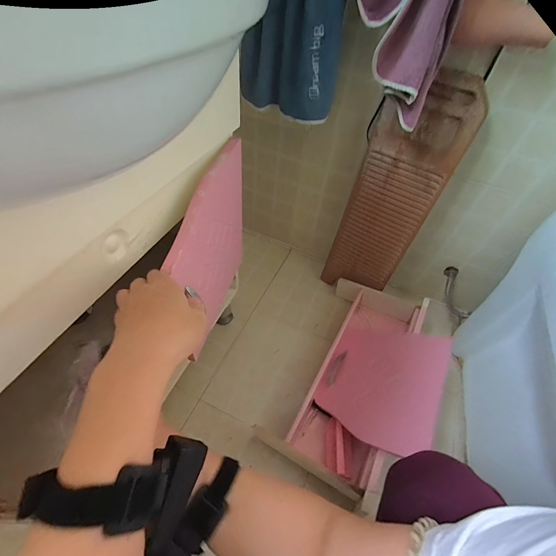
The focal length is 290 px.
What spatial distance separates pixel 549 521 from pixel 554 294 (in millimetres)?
498

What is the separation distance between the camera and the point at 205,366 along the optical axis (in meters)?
0.712

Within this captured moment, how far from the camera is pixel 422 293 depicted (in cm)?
96.6

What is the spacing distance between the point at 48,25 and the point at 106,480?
360mm

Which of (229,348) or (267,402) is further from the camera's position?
(229,348)

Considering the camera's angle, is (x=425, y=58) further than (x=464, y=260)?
No

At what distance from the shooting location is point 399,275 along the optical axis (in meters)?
0.983

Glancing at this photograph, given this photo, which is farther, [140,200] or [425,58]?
[425,58]

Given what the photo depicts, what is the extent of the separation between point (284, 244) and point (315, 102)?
0.508m

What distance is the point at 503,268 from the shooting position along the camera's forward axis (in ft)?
2.420

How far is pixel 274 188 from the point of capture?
90.1 centimetres

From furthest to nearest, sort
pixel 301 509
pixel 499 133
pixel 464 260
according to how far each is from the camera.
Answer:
pixel 464 260 > pixel 499 133 > pixel 301 509

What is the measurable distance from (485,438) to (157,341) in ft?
2.861

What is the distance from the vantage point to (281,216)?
3.153ft

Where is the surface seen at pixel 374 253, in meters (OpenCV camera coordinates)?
(0.263, -0.066, 0.789)

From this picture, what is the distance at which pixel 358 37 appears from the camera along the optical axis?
1.855ft

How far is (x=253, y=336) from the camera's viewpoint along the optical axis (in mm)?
812

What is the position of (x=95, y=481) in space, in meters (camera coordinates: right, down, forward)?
(-0.111, 0.124, 0.176)

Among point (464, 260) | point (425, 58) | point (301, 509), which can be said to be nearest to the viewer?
point (301, 509)

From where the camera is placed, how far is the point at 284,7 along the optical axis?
49.8 cm

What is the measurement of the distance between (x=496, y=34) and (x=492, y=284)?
567 millimetres

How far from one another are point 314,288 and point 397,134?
47.3cm

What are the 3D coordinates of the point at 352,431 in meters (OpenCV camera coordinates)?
(0.155, 0.318, 0.602)
